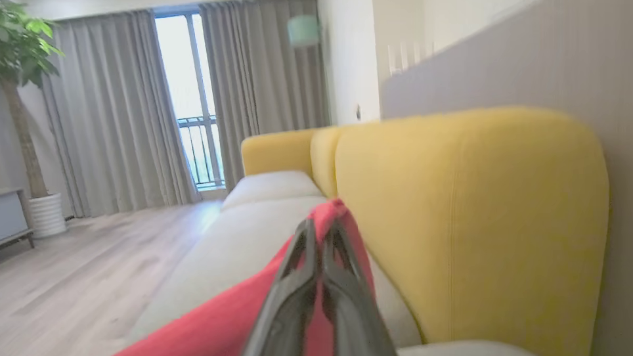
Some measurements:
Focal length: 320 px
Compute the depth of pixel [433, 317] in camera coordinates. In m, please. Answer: About 0.563 m
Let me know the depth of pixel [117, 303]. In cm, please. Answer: About 142.0 cm
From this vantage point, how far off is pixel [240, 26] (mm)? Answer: About 3495 mm
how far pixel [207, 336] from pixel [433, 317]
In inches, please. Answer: About 22.3 in
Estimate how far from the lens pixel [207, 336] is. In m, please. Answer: About 0.096 m
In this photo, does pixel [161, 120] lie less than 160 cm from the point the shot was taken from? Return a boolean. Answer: False
